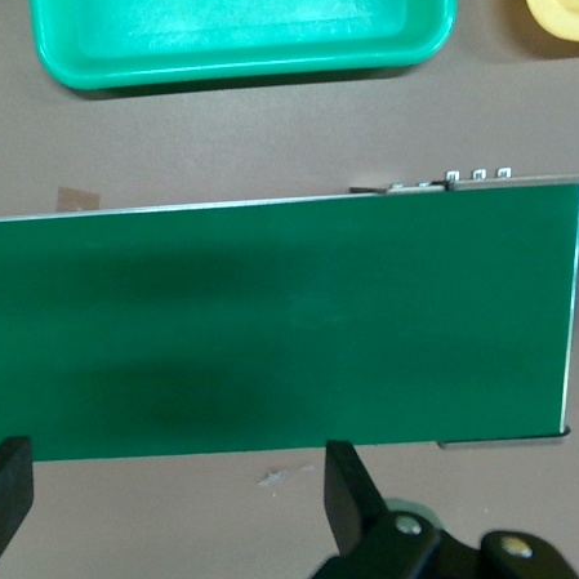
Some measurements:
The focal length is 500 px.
Question: to reach the green tray at pixel (116, 23) the gripper should move how much each direction in its frame
Report lengths in cm. No need to be exact.
Answer: left 5 centimetres, up 20 centimetres, forward 18 centimetres

